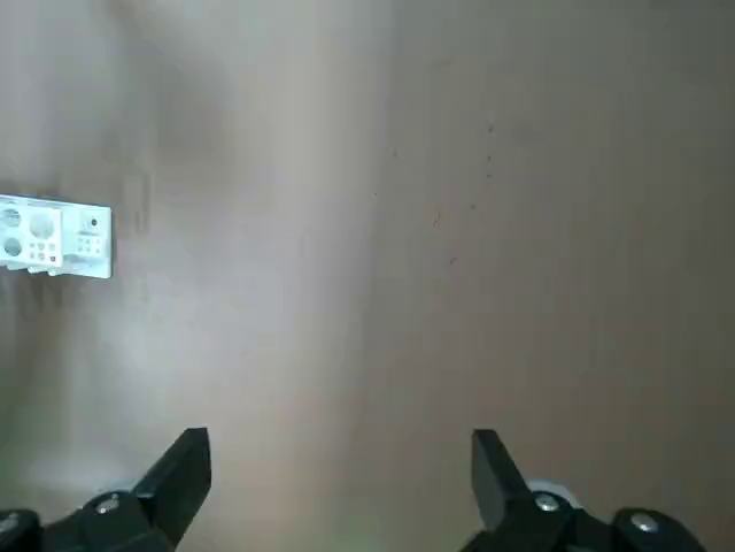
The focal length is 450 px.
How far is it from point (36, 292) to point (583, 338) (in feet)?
2.516

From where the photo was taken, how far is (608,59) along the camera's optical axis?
0.519m

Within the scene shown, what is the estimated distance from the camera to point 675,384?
1.907ft

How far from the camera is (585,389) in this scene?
593mm

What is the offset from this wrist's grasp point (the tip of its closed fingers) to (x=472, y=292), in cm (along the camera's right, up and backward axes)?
(14.4, 3.5, -42.7)

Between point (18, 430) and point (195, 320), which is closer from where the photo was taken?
point (195, 320)

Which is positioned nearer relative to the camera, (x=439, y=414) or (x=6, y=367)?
(x=439, y=414)

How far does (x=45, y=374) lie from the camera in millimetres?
659

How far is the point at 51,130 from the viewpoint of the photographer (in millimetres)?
591

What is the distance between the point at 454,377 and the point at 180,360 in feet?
1.272

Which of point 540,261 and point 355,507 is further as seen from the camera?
point 355,507

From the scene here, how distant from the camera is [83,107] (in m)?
0.583

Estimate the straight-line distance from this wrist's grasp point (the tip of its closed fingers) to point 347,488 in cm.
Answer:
55.6

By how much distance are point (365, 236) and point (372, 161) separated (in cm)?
9.5

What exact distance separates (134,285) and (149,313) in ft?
0.143

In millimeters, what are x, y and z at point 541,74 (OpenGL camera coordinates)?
(206, 244, -529)

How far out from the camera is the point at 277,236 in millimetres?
592

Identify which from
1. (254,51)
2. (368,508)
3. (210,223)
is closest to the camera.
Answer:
(254,51)

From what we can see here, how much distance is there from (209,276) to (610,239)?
52.7 centimetres

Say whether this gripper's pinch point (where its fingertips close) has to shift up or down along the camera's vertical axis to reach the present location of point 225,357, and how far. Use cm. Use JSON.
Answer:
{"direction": "down", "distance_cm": 5.7}

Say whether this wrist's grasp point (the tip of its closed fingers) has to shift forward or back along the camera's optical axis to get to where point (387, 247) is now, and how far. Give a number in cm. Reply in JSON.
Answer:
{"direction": "forward", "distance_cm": 42.6}

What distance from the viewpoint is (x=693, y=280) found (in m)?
0.556

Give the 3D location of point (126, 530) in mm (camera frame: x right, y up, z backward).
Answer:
(-48, -50, -88)

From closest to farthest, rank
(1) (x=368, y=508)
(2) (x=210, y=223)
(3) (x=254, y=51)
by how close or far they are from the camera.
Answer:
(3) (x=254, y=51) → (2) (x=210, y=223) → (1) (x=368, y=508)

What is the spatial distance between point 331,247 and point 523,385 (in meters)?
0.318

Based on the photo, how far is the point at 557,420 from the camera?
60.4 cm

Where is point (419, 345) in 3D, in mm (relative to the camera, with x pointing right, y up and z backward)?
(68, -91, -602)
